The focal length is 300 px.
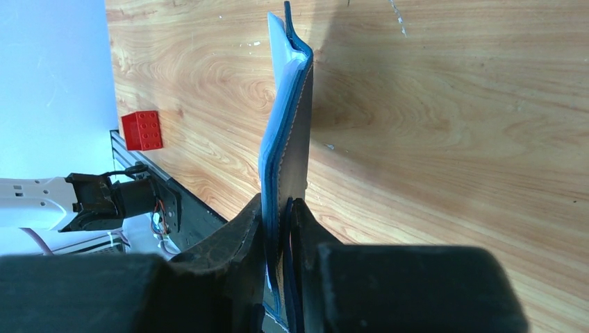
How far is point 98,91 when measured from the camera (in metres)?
0.688

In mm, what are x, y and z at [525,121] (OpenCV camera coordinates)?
(114, -21, 143)

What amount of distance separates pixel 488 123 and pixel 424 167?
4.3 centimetres

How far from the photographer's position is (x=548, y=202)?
142mm

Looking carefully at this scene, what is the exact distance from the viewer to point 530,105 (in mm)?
141

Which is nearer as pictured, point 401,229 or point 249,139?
point 401,229

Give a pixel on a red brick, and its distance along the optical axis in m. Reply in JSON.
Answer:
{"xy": [143, 130], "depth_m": 0.479}

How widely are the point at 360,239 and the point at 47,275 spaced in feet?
0.714

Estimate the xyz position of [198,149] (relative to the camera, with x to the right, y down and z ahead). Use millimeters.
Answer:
(-126, -21, 405)

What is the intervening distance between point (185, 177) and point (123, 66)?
0.306m

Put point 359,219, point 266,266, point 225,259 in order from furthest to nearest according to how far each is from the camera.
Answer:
point 359,219, point 266,266, point 225,259

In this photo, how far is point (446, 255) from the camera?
3.4 cm

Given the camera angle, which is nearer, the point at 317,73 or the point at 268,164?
the point at 268,164

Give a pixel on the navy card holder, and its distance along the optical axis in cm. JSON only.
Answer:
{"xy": [288, 131], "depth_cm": 10.1}

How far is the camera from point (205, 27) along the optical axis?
0.339 metres

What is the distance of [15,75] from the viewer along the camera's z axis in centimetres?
58.9

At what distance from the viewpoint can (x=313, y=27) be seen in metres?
0.227

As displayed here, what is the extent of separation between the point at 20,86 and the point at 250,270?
765 millimetres

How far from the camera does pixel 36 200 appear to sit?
1.257 feet
